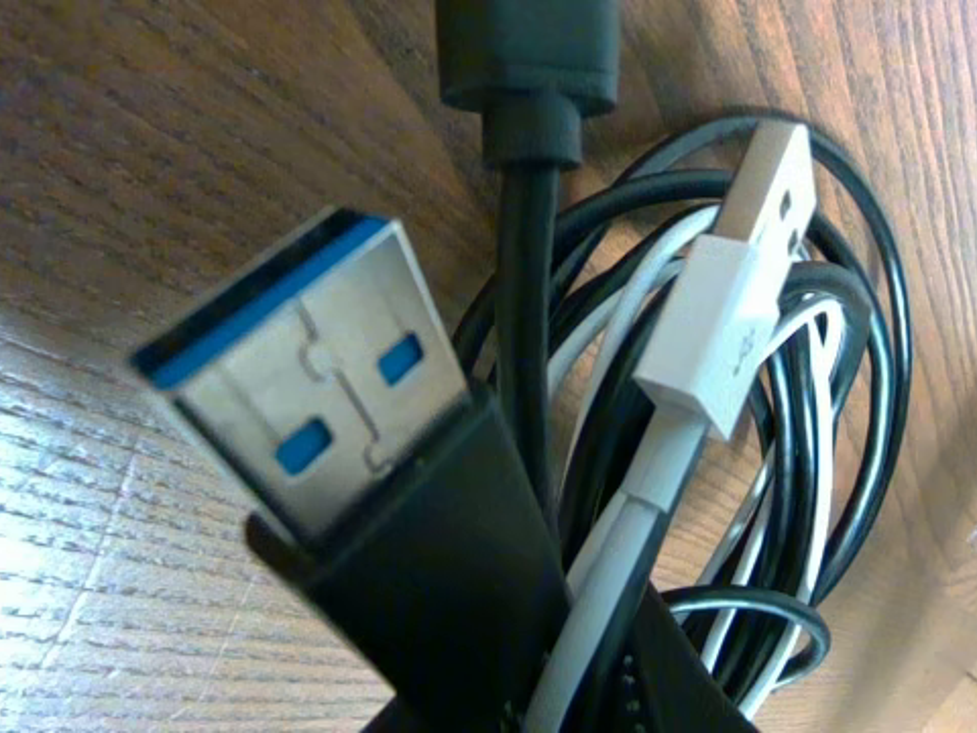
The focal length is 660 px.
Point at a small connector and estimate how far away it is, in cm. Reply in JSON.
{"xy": [308, 377], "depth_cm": 4.5}
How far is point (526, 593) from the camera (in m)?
0.07
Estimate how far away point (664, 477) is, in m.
0.08
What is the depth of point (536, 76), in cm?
6.7
